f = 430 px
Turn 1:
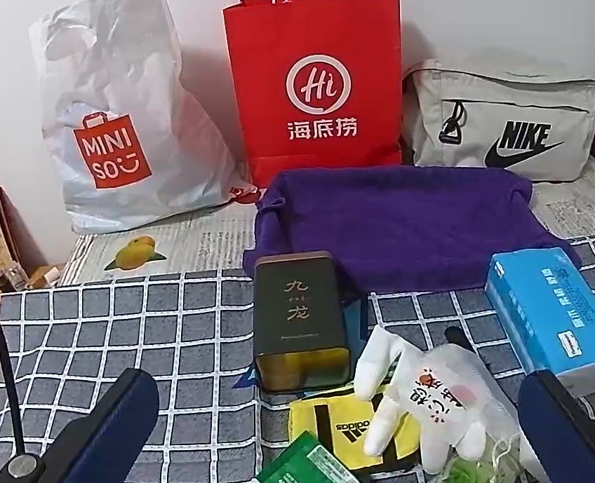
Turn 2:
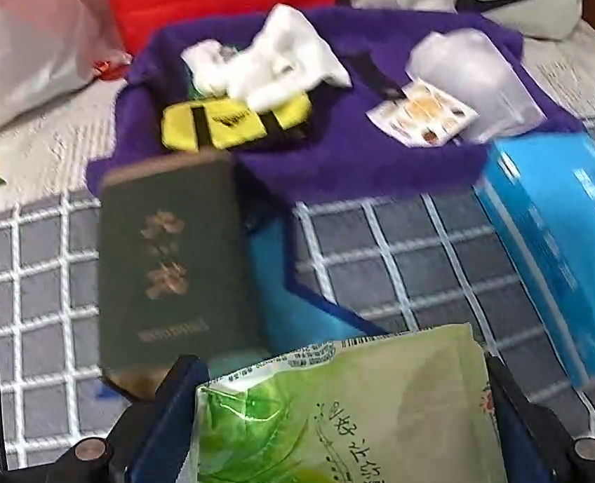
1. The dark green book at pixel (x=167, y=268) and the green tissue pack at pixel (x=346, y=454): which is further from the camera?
The dark green book is the farther one.
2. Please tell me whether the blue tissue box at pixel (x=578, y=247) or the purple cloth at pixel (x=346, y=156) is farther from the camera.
My answer is the purple cloth.
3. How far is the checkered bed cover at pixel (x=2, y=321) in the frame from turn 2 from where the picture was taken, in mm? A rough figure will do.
Its depth is about 242 mm.
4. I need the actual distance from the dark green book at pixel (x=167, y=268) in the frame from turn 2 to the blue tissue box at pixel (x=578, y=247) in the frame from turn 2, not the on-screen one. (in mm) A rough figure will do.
Close to 214 mm.
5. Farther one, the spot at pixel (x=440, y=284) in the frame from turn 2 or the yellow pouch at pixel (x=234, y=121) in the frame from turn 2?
The yellow pouch at pixel (x=234, y=121) in the frame from turn 2, by depth.
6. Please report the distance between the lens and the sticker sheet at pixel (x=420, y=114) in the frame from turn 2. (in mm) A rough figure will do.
Looks like 313 mm.
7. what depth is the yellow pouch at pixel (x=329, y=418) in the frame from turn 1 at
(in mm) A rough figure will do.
It's about 323 mm away.
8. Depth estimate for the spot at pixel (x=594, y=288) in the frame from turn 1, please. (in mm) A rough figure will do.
About 418 mm.
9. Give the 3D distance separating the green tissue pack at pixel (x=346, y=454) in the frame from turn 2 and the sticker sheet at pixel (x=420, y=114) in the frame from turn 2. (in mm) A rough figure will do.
My estimate is 281 mm.
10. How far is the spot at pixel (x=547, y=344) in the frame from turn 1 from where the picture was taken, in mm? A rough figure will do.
311 mm.
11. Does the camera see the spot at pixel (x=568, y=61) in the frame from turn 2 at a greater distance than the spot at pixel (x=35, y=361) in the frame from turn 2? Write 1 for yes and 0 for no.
1
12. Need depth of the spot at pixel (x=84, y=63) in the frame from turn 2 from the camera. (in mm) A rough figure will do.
It's about 367 mm away.
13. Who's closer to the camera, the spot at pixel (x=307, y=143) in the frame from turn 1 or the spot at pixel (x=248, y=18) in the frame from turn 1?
Looks like the spot at pixel (x=248, y=18) in the frame from turn 1.
